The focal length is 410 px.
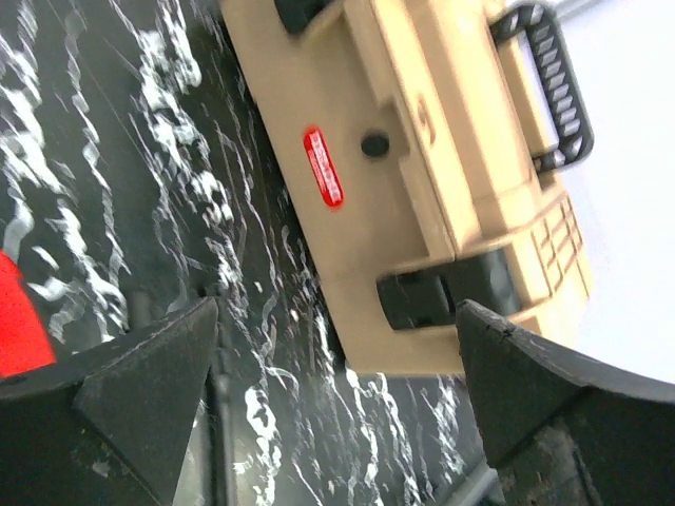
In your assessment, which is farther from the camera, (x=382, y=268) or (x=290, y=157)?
(x=290, y=157)

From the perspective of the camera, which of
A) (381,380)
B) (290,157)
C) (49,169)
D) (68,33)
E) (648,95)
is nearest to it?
(49,169)

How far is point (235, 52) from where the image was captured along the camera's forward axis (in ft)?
1.38

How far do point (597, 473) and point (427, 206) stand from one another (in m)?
0.24

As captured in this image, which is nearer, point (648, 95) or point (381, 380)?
point (381, 380)

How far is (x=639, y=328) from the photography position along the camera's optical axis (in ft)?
2.29

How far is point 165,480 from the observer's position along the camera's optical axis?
108 millimetres

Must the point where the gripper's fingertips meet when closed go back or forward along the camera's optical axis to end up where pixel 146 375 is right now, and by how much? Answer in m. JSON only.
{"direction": "back", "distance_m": 0.052}

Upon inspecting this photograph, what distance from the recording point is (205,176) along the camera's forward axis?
359 millimetres

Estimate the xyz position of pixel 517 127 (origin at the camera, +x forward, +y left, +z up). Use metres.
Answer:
(0.345, -0.151, 0.110)

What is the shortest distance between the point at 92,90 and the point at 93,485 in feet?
1.02

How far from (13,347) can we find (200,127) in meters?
0.23

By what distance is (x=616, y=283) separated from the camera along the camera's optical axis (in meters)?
0.71

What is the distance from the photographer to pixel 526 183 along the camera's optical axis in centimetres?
32.2

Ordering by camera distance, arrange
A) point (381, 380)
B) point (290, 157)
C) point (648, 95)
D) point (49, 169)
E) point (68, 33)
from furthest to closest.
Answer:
point (648, 95) > point (381, 380) > point (290, 157) > point (68, 33) > point (49, 169)

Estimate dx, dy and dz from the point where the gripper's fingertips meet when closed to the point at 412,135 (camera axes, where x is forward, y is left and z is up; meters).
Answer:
(0.141, -0.054, 0.105)

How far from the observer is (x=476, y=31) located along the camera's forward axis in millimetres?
319

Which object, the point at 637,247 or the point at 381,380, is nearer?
the point at 381,380

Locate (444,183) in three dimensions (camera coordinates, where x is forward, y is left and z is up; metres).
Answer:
(0.290, -0.074, 0.051)

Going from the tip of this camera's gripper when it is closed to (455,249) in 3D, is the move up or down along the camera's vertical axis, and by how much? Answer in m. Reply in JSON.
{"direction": "up", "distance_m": 0.025}

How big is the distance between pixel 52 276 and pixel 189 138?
0.529 ft

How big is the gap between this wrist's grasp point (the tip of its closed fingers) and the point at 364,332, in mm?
259

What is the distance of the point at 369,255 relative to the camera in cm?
36.4

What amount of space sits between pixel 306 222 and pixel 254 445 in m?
0.20

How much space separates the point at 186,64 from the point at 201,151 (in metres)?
0.08

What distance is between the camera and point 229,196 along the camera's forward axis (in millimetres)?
374

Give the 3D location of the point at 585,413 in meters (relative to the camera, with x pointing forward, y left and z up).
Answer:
(0.071, -0.043, -0.027)
